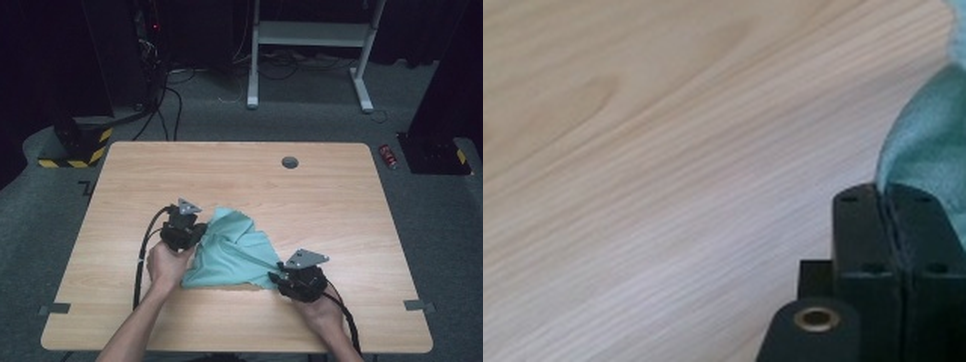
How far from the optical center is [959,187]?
15.2 centimetres

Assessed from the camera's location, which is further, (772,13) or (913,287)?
(772,13)

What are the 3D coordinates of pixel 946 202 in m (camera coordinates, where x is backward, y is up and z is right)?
(-0.152, -0.006, 0.064)

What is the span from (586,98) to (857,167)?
0.298ft

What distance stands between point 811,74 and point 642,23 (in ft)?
0.207

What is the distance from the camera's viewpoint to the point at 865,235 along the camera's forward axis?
0.092 meters

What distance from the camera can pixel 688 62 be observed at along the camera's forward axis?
194mm

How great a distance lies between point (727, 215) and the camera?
0.165 m

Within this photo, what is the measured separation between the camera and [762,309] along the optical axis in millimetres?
151

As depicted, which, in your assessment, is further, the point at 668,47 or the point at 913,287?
the point at 668,47

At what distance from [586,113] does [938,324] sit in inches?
5.55

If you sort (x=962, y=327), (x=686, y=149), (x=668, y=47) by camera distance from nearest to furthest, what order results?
(x=962, y=327)
(x=686, y=149)
(x=668, y=47)

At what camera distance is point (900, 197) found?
0.397 ft

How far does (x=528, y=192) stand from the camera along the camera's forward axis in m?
0.178

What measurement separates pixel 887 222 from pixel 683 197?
0.261ft

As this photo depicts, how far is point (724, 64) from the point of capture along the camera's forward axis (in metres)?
0.192

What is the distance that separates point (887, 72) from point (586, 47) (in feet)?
0.339

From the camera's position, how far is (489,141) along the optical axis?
0.188 m

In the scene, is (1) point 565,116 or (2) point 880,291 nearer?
(2) point 880,291

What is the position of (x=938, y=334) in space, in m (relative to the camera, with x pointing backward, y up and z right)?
(-0.077, -0.023, 0.031)

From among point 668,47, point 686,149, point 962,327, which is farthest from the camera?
point 668,47

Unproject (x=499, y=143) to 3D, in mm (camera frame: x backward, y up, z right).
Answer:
(-187, 11, -68)
